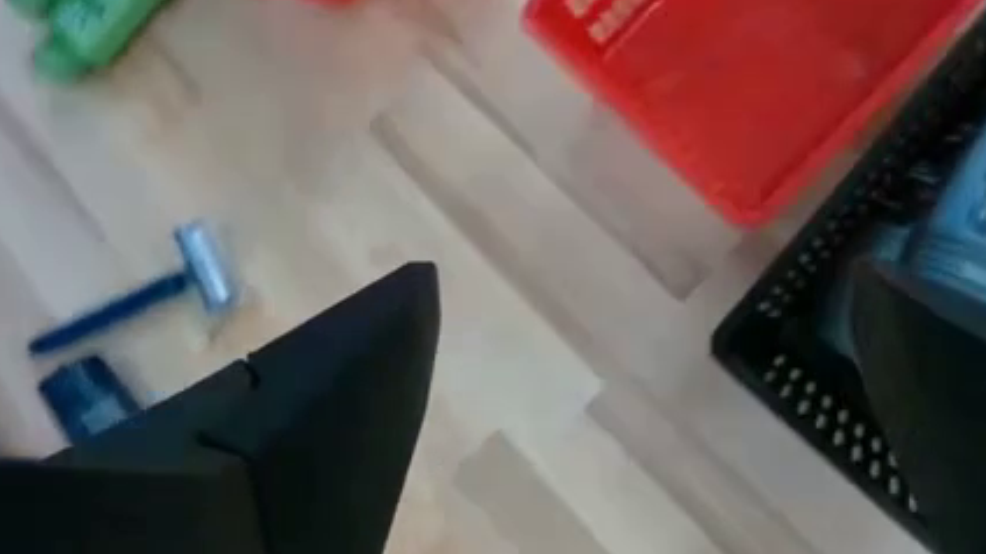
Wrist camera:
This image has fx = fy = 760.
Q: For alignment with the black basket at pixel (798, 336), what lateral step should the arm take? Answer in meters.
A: right: 0.064 meters
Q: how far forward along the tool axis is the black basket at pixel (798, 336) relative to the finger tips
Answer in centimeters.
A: 13.5 centimeters
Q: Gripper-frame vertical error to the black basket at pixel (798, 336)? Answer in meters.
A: down: 0.093 meters
